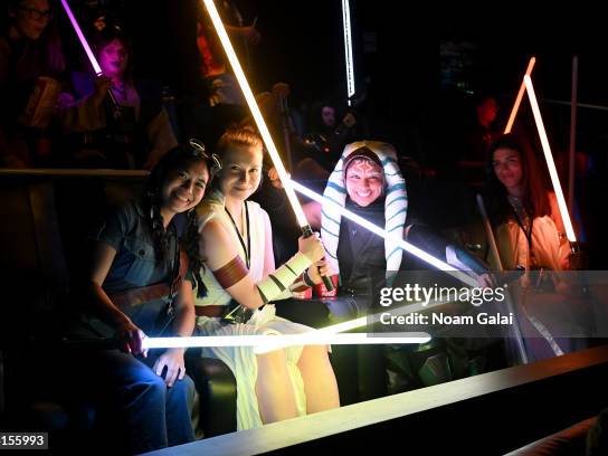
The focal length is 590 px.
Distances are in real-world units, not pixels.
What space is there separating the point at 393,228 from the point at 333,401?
114cm

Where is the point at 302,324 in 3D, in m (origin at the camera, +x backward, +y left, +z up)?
(-3.29, 0.01, -0.54)

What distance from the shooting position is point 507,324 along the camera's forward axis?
385 cm

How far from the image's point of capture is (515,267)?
164 inches

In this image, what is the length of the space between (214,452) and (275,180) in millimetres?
1864

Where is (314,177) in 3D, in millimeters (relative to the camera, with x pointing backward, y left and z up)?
(-4094, -74, 353)

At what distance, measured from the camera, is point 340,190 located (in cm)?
365

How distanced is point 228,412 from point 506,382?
1.27 meters

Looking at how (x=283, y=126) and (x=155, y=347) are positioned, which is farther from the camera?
(x=283, y=126)

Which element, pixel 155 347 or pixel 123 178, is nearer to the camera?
pixel 155 347

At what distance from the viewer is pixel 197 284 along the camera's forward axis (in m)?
2.97

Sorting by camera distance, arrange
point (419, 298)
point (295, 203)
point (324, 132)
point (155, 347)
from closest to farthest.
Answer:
point (155, 347) → point (295, 203) → point (419, 298) → point (324, 132)

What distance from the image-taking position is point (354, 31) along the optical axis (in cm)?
582

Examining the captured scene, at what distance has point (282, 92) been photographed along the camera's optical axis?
161 inches

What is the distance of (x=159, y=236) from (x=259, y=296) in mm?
623

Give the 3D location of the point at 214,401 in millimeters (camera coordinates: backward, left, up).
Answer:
(-2679, 408, -789)

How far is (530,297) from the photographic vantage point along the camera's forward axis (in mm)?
4079

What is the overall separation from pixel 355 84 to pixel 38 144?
2888 mm

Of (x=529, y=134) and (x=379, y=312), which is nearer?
(x=379, y=312)

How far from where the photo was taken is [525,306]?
13.3 feet

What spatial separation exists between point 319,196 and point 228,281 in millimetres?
897

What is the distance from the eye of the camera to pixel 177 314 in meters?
2.81

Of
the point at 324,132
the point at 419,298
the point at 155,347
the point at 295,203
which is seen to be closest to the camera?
the point at 155,347
